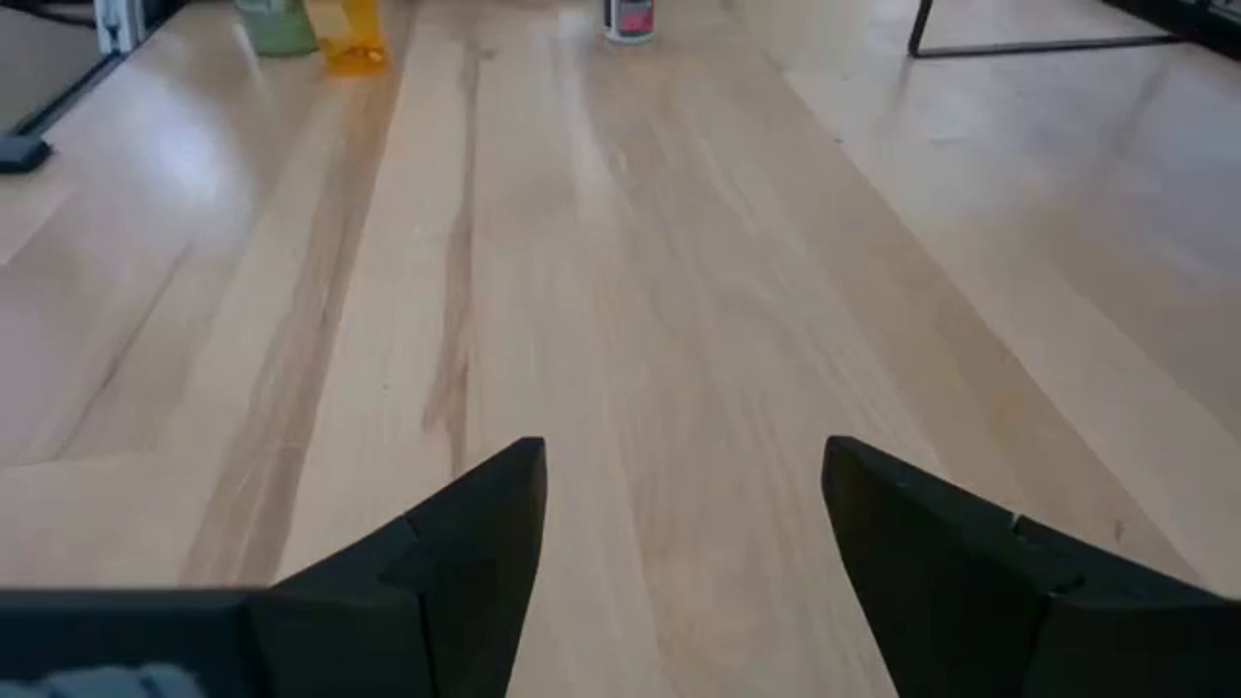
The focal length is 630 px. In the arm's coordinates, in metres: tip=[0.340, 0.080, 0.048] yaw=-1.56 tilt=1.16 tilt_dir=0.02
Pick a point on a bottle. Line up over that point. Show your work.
Bottle: at (640, 31)
Where the gripper would land: (672, 611)
Offset right in the picture: about -0.003 m
Offset up in the picture: about 0.388 m
Picture right, in the arm's axes = (cos(yaw), sin(yaw)) = (cos(-1.56), sin(-1.56)) = (0.011, -1.000)
Picture up, in the arm's axes = (-sin(yaw), cos(yaw)) = (1.000, 0.011)
Move = offset right * picture right + offset up * picture up = -0.003 * (0.011, -1.000) + 0.388 * (1.000, 0.011) = (0.388, 0.007) m
Goal = tip + move = (0.340, 0.080) + (0.388, 0.007) = (0.728, 0.087) m
Length of the move = sqrt(0.388^2 + 0.007^2) = 0.388 m
Lined up before moving (within 0.02 m)? 0.388 >= 0.02, so no
